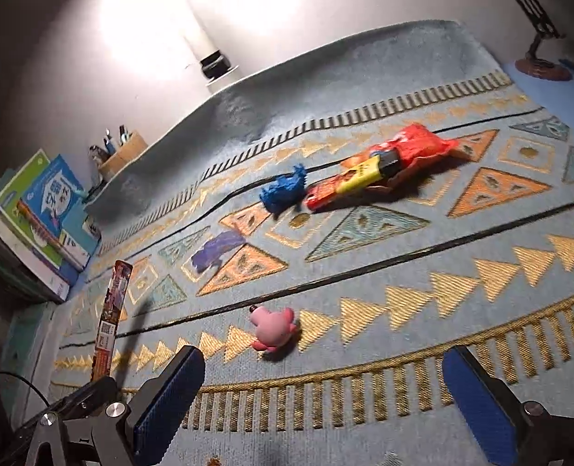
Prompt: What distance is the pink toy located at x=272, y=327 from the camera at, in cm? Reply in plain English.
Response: The pink toy located at x=272, y=327 is at a depth of 15.2 centimetres.

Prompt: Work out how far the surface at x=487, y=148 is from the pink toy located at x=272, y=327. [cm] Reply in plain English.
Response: A straight line from the surface at x=487, y=148 to the pink toy located at x=272, y=327 would be 21.4 centimetres long.

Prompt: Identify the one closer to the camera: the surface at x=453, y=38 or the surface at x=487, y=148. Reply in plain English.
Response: Of the two, the surface at x=453, y=38 and the surface at x=487, y=148, the one nearest the camera is the surface at x=487, y=148.

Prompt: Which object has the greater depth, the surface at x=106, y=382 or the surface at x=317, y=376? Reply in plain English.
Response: Ranking the surface at x=106, y=382 and the surface at x=317, y=376 by depth, the farther comes out as the surface at x=106, y=382.

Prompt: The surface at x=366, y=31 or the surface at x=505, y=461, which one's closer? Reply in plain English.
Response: The surface at x=505, y=461 and the surface at x=366, y=31 differ in depth, and the closer of them is the surface at x=505, y=461.

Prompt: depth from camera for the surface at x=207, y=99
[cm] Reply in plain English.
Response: The distance between the lens and the surface at x=207, y=99 is 30.9 centimetres.

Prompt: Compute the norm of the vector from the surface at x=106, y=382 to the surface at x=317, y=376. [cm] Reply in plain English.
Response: The segment joining the surface at x=106, y=382 and the surface at x=317, y=376 has a length of 18.8 centimetres.

